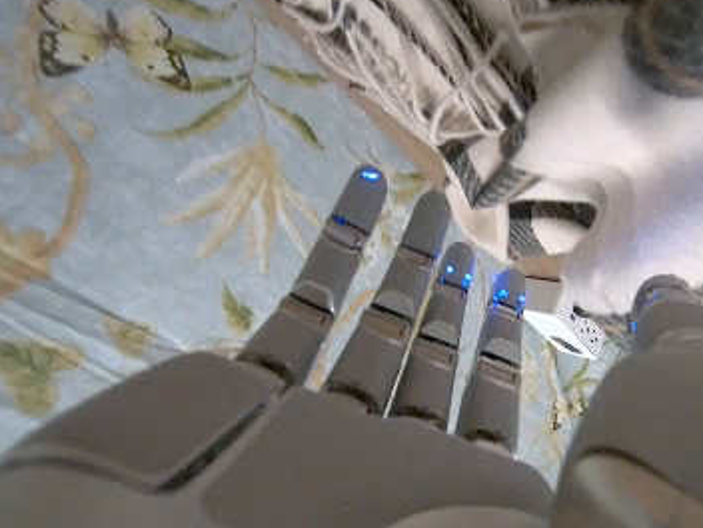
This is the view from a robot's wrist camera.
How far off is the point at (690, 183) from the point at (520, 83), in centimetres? 11.3
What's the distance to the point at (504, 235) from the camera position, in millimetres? 354
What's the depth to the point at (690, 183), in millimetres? 151
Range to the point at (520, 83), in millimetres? 239
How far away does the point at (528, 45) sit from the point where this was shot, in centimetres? 19.9
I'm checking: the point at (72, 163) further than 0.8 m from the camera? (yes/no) no
